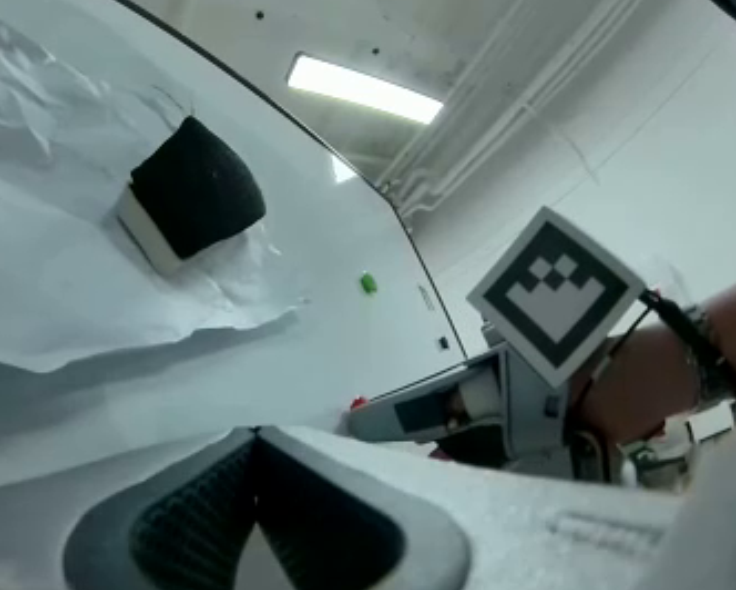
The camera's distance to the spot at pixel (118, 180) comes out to 14.8cm.
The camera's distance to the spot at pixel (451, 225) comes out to 373.0cm.
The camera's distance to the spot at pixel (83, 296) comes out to 10.4cm.
